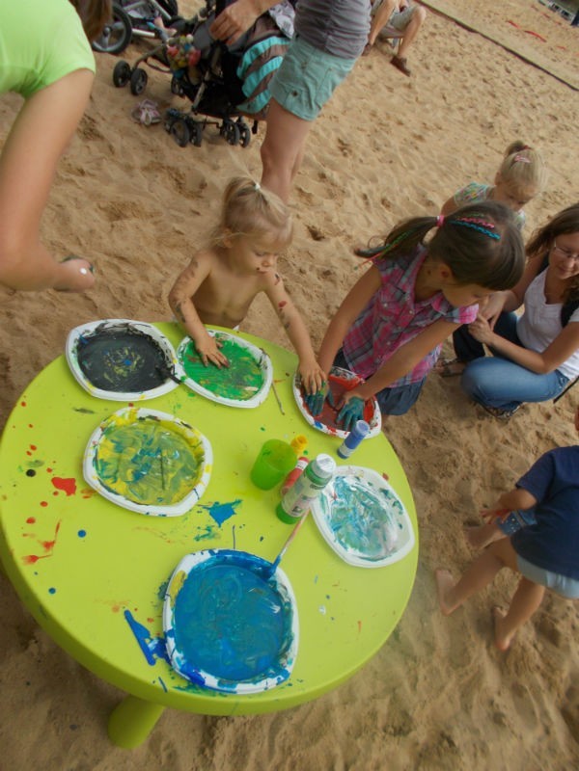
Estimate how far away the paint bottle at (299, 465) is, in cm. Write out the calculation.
Opposite edges: (295, 436), (284, 492)
Actual size ≈ 15.2 cm
Size in pixels = √((295 − 284)² + (492 − 436)²) = 57 px
Focal length ≈ 530 px
Depth = focal length × actual size ÷ size in pixels = 530 × 15.2 ÷ 57 = 141.3 cm
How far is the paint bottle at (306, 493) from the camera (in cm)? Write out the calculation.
Opposite edges: (330, 456), (281, 521)
Actual size ≈ 19.0 cm
Size in pixels = √((330 − 281)² + (521 − 456)²) = 81 px
Depth = focal length × actual size ÷ size in pixels = 530 × 19.0 ÷ 81 = 124.3 cm
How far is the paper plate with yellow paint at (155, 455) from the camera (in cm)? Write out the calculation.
Opposite edges: (82, 461), (213, 461)
Actual size ≈ 31.3 cm
Size in pixels = 213 − 82 = 131 px
Depth = focal length × actual size ÷ size in pixels = 530 × 31.3 ÷ 131 = 126.6 cm
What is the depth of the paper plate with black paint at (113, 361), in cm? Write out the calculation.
Opposite edges: (65, 358), (176, 358)
Actual size ≈ 30.7 cm
Size in pixels = 176 − 65 = 111 px
Depth = focal length × actual size ÷ size in pixels = 530 × 30.7 ÷ 111 = 146.6 cm
